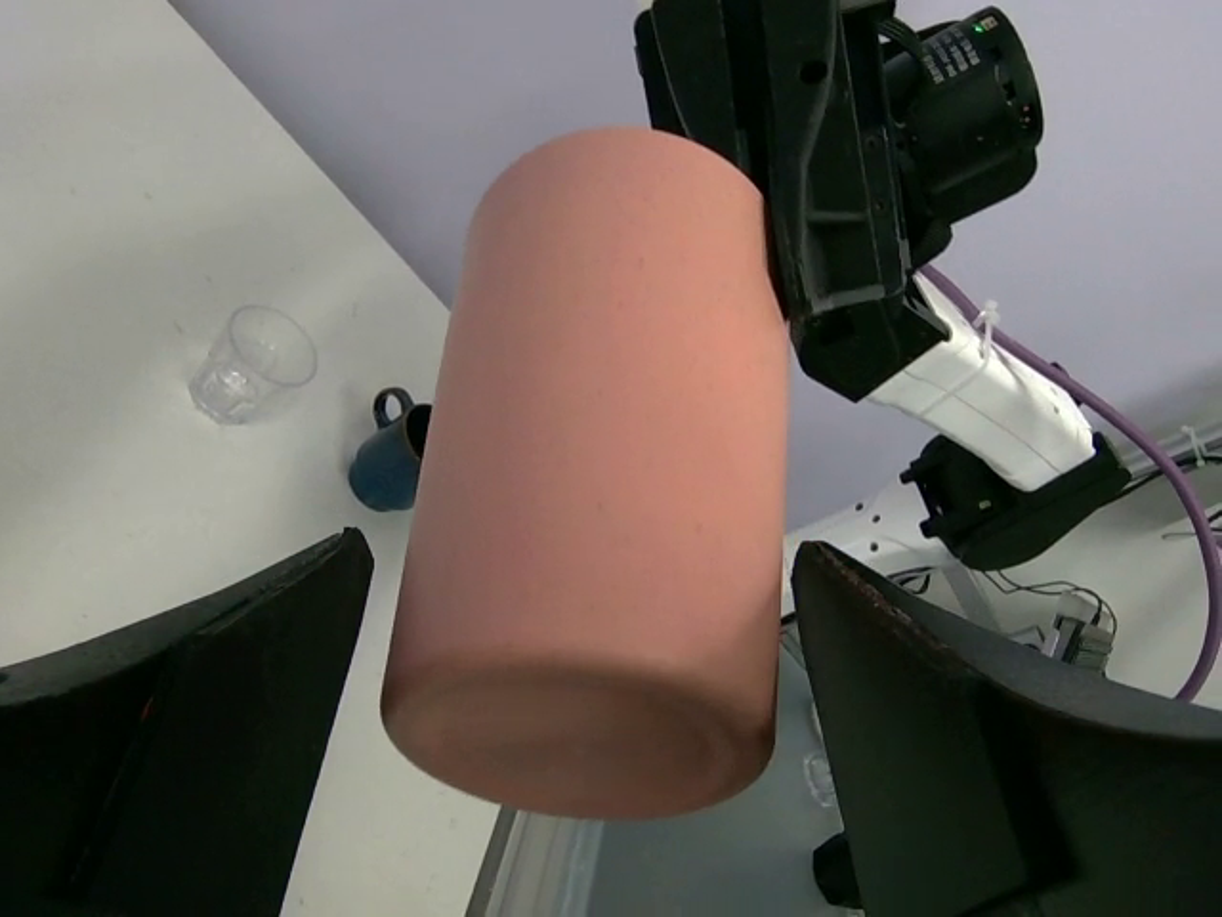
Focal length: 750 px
- the salmon-pink tumbler real width: 7 centimeters
- farther from camera (the navy mug vs the salmon-pink tumbler): the navy mug
- line length the navy mug at 384,472 to the salmon-pink tumbler at 583,667: 49 centimeters
